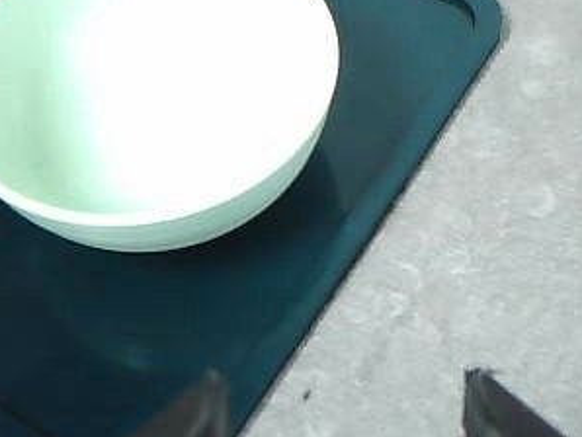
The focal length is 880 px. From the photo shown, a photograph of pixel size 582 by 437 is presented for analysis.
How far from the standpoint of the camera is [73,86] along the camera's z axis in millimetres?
344

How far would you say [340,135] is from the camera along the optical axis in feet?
1.166

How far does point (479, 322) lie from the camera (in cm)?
31.2

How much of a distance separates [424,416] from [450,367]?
20mm

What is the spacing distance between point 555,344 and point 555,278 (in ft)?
0.086

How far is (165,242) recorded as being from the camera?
287 millimetres

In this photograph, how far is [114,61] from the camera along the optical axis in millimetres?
350

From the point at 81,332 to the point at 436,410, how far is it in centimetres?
12.6

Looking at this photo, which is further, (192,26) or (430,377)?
(192,26)

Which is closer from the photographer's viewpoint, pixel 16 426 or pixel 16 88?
pixel 16 426

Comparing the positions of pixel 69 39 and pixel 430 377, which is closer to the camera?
pixel 430 377

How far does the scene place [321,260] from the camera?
323mm

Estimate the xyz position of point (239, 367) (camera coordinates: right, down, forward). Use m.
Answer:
(-0.018, 0.051, 0.305)

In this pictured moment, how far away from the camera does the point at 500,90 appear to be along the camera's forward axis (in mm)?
366

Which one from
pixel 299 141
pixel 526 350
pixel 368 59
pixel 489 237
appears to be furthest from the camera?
pixel 368 59

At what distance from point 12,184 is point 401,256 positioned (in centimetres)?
13.9

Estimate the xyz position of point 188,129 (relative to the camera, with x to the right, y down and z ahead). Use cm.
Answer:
(-4.0, -3.5, 34.9)

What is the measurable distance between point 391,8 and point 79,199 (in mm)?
162

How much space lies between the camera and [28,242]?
1.110 ft

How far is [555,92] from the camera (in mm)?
364

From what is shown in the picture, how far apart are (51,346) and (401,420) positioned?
0.124 meters

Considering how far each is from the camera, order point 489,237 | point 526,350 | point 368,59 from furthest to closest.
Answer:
point 368,59, point 489,237, point 526,350

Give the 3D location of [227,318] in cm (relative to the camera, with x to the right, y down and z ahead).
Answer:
(-2.2, 3.6, 31.5)
